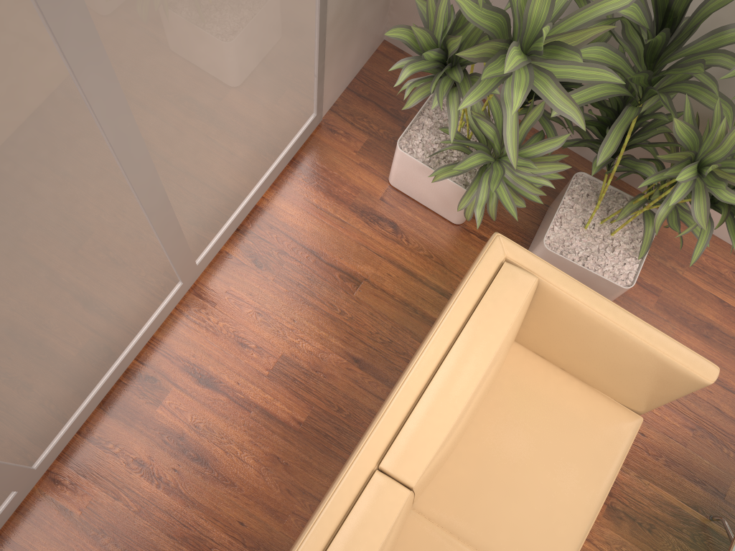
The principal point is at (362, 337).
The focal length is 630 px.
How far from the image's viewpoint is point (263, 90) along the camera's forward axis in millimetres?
2340

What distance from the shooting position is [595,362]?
2.29 meters

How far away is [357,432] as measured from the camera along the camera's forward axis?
2697 millimetres

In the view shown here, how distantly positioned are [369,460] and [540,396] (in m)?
0.83

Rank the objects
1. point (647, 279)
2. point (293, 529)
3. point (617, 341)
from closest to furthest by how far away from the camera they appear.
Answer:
point (617, 341) < point (293, 529) < point (647, 279)

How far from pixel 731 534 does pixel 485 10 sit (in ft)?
7.43

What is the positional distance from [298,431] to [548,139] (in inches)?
59.2

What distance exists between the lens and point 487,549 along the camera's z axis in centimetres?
222

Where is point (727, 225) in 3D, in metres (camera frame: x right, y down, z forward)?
(1.22, -0.37, 2.12)

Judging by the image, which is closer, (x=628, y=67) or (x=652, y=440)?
(x=628, y=67)

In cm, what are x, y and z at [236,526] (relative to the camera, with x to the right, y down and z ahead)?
(-51, 76, 255)

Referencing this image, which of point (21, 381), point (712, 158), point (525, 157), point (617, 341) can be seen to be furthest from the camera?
point (525, 157)

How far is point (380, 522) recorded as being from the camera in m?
1.80

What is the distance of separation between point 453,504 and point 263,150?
1.62 m

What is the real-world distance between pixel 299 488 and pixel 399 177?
1.46 metres

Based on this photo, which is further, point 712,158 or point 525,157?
point 525,157

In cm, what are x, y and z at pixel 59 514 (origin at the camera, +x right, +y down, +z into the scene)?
(-120, 70, 250)

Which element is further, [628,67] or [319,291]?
[319,291]

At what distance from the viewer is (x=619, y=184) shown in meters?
3.15

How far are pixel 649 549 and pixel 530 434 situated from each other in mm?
868

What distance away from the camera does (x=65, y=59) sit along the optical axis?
1378mm

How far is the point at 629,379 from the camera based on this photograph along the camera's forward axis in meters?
2.25

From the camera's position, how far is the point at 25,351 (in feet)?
6.25
